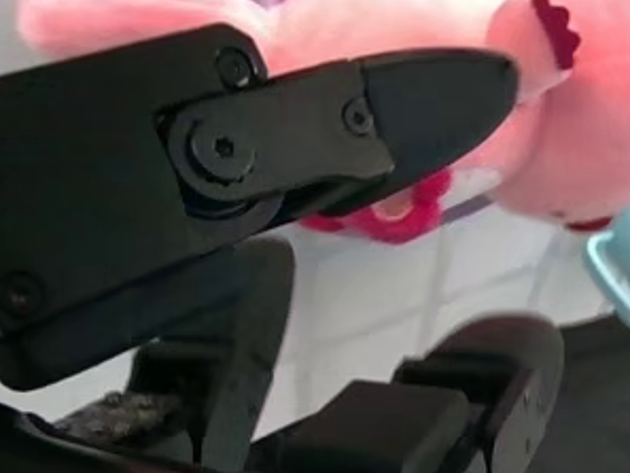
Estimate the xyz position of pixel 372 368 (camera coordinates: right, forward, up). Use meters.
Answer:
(0.038, 0.549, -0.087)

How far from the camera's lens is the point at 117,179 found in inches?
3.30

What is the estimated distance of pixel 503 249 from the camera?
512mm

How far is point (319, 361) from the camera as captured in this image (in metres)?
0.512

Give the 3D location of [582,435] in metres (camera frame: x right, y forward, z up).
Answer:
(0.323, 0.966, -0.240)

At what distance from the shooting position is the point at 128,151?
8.5 centimetres

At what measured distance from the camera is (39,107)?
80mm

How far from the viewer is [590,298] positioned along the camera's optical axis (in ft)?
2.083

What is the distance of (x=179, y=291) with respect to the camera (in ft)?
0.302

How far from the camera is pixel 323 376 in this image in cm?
52.9

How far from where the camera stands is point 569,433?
0.966 meters

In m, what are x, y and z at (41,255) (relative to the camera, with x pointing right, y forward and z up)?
(-0.024, 0.079, -0.002)
